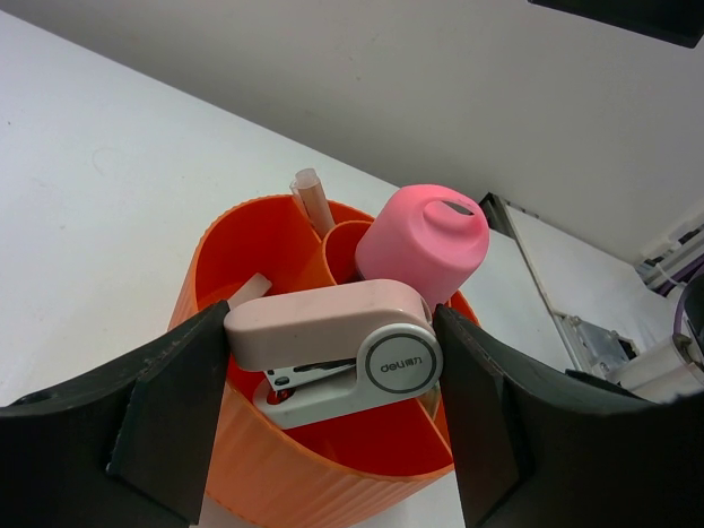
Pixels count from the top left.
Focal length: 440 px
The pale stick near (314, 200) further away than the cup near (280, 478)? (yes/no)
Yes.
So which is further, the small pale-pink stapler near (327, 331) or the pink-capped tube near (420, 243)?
The pink-capped tube is further away.
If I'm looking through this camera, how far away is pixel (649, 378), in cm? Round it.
It's roughly 38 centimetres from the lens.
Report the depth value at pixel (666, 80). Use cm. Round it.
It's about 51 centimetres away.
